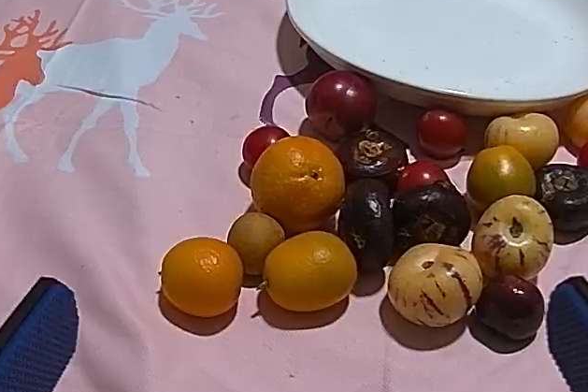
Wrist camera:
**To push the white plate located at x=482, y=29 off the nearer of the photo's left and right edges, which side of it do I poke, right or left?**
left

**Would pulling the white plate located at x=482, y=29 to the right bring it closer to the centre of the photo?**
no

